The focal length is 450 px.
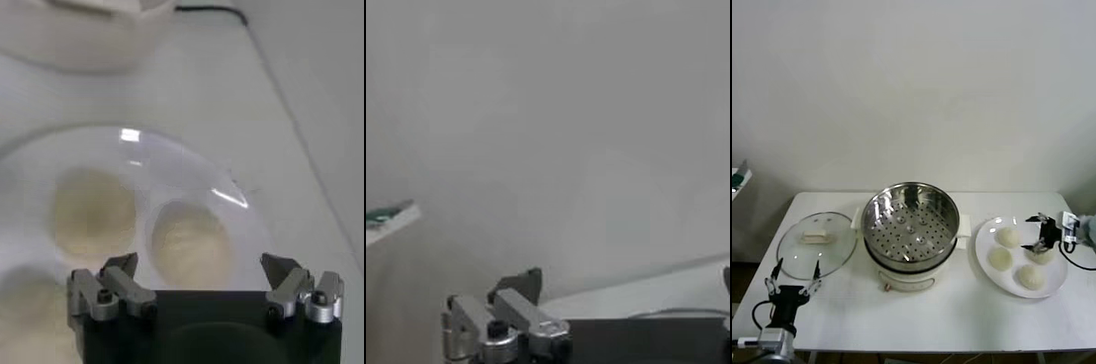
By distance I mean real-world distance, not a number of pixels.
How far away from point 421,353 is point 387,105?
420 millimetres

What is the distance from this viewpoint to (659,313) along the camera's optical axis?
1.808 feet

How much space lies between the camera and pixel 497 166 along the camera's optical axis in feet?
2.321

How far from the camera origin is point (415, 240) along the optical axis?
774 mm

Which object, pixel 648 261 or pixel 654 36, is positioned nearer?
pixel 654 36

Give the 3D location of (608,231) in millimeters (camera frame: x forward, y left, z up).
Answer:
(682, -92, -74)

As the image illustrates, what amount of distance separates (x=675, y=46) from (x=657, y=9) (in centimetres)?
5.6

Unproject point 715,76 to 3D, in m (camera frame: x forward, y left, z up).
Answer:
(0.593, -0.230, 0.145)

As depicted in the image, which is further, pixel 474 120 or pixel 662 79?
pixel 474 120

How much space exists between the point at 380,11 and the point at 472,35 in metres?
0.149

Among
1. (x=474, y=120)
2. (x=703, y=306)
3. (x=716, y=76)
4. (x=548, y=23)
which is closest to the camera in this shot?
(x=703, y=306)

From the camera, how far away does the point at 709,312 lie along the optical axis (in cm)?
51.0

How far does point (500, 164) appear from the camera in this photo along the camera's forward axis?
0.706 meters

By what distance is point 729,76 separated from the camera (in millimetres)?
588

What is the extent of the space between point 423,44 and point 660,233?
0.451 metres

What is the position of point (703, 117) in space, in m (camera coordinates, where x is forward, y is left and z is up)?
(0.610, -0.217, 0.090)

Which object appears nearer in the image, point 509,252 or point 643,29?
point 643,29

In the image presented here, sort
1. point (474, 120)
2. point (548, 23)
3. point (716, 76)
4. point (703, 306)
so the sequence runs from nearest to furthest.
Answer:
1. point (703, 306)
2. point (716, 76)
3. point (548, 23)
4. point (474, 120)

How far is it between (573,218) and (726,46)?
331mm

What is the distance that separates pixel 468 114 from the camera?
70.2 cm

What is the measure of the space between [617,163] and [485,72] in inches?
9.31

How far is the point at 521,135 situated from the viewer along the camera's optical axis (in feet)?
2.254

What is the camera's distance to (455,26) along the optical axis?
26.74 inches
